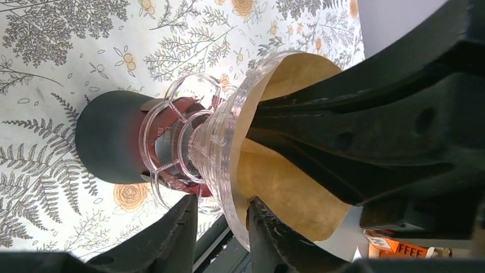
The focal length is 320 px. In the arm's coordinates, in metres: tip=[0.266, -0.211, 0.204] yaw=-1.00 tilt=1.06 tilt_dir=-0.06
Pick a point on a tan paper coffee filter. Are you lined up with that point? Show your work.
Tan paper coffee filter: pixel (262, 173)
Where the gripper would land if it went straight down: (221, 201)
Gap right in the picture ≈ 0.059 m
Gap up in the picture ≈ 0.006 m
Picture right, in the arm's axes = (cos(yaw), sin(yaw)) = (cos(-1.00), sin(-1.00)) = (0.540, -0.841)
Picture up, in the arm's axes = (-sin(yaw), cos(yaw)) = (0.841, 0.540)
Move = gap right · picture right + gap up · picture up = 0.059 · (0.540, -0.841) + 0.006 · (0.841, 0.540) = (0.037, -0.046) m
Goal = tip + move = (0.266, -0.211) + (0.037, -0.046) = (0.303, -0.257) m
Length of the move = √(0.037² + (-0.046)²) = 0.059 m
Lined up (within 0.02 m)? 0.059 ≥ 0.02, so no
